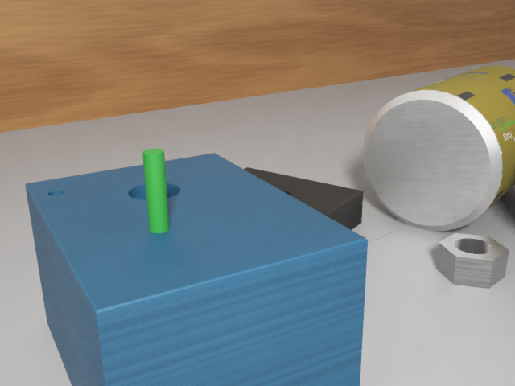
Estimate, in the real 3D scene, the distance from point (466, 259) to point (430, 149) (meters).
0.065 metres

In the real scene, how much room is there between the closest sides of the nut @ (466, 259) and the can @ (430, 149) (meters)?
0.020 metres

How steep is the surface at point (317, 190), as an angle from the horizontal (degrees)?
0 deg

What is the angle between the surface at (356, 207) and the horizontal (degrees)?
90 deg

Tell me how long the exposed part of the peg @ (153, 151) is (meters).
0.024 metres

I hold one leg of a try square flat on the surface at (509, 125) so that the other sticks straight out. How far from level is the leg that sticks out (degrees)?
32 deg

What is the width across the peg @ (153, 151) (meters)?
0.006 metres

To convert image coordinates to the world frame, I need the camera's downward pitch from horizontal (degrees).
20 deg

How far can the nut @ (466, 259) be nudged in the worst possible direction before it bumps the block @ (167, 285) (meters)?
0.085 metres

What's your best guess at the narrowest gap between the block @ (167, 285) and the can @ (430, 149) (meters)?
0.102 metres

